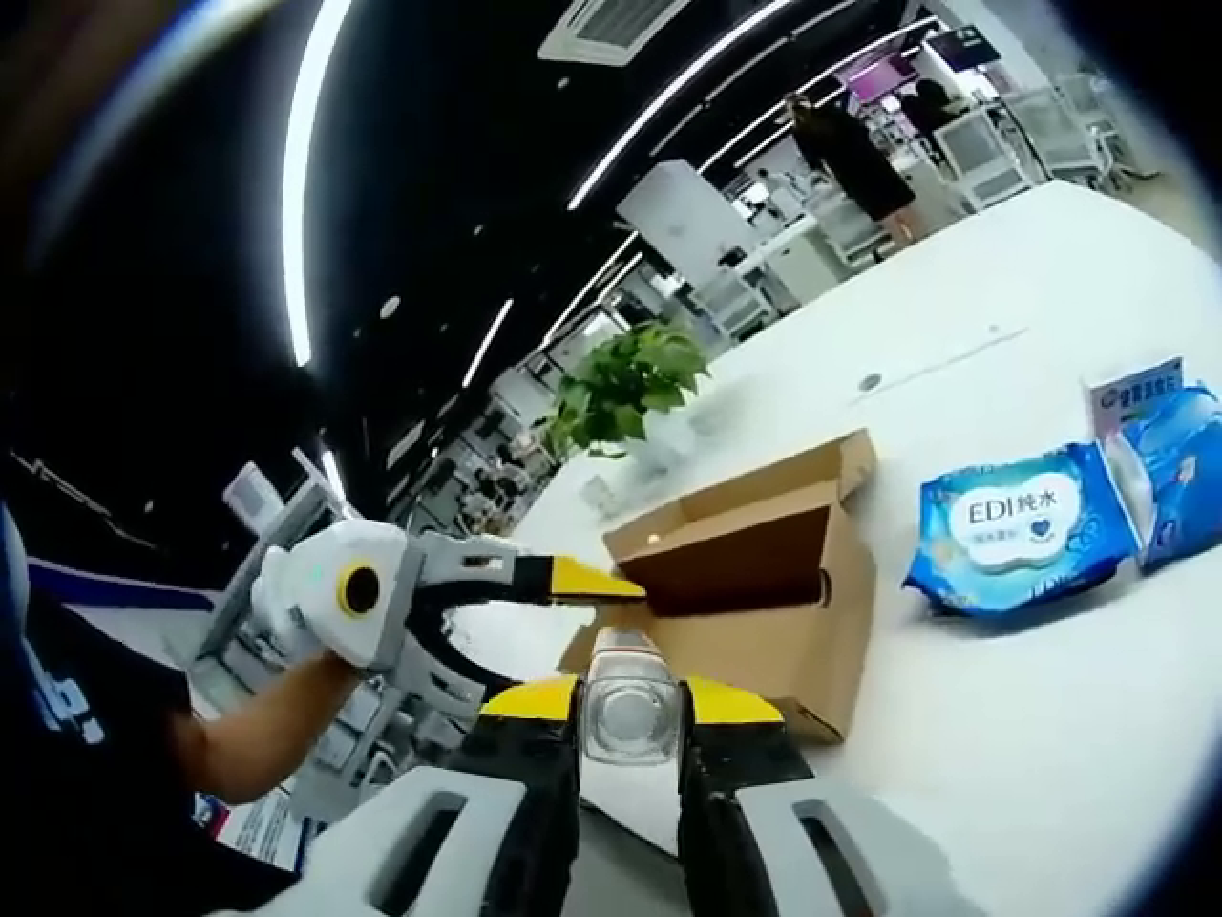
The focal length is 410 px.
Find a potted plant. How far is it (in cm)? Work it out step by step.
Position in the image: (642, 371)
Endpoints: (587, 358), (644, 419)
Size in pixels = √((644 − 587)² + (419 − 358)²) = 83 px
True size ≈ 16.2 cm
Depth = focal length × true size / size in pixels = 410 × 16.2 / 83 = 80.0 cm
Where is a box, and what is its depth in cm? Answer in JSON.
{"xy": [753, 564], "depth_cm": 36.5}
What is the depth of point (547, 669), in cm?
61.6
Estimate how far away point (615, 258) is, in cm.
518.7
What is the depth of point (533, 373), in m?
5.650
